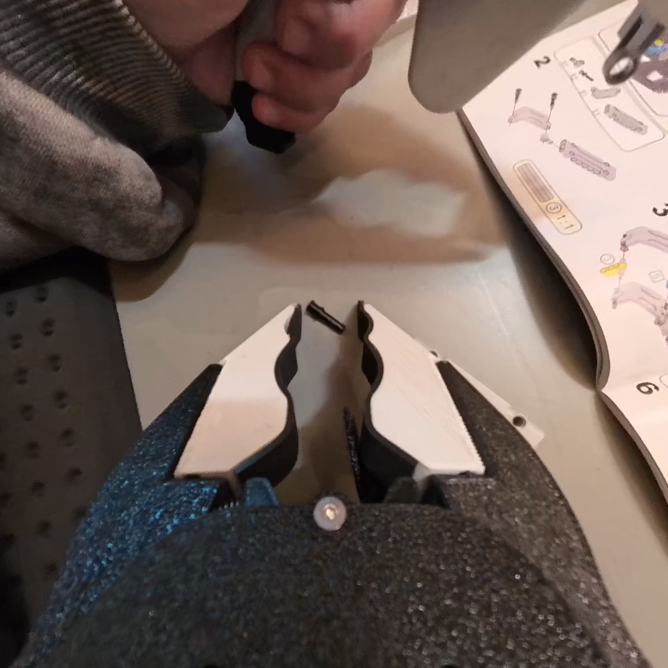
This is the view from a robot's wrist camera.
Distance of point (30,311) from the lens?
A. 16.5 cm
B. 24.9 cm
A.
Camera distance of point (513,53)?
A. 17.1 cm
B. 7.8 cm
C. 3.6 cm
B.
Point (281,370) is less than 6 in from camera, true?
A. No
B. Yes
B.
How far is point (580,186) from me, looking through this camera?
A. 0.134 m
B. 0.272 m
A.
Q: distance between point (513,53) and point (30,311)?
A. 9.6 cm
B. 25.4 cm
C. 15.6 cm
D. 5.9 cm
B.
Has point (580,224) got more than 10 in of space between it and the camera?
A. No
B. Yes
A.
